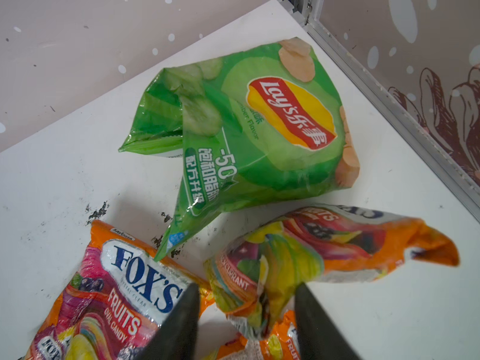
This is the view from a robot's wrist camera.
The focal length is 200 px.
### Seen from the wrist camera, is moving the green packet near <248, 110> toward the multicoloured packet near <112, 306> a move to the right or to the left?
left

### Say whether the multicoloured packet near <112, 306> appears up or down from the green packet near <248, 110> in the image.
down

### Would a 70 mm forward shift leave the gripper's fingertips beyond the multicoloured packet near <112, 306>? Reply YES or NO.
YES

